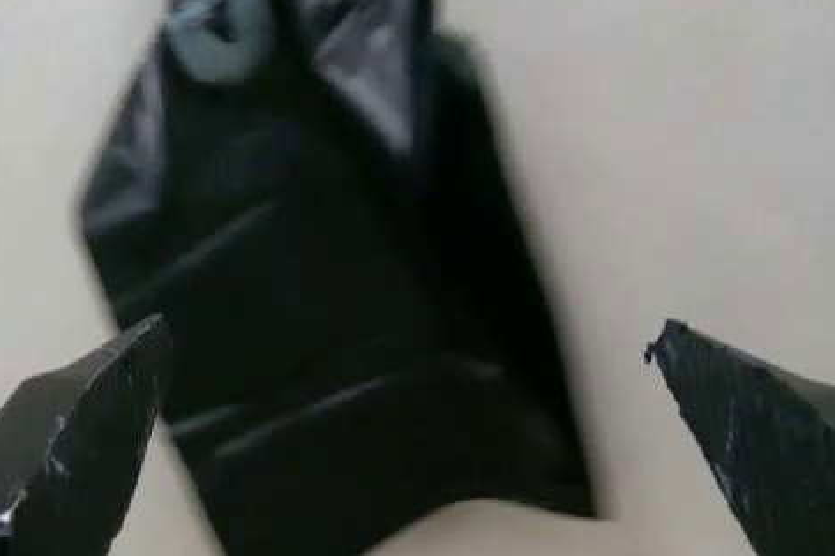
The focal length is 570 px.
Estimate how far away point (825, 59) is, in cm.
34.5
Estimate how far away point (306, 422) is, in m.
0.46
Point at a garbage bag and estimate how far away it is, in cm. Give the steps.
Pixel: (295, 196)
Opposite edges: (105, 287), (502, 167)
Span in the image = √((502 - 105)² + (287 - 167)²) = 415 px
Physical span ≈ 28.5 cm
Distance = focal length × physical span / span in the image = 570 × 28.5 / 415 = 39.1 cm
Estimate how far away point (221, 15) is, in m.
0.36
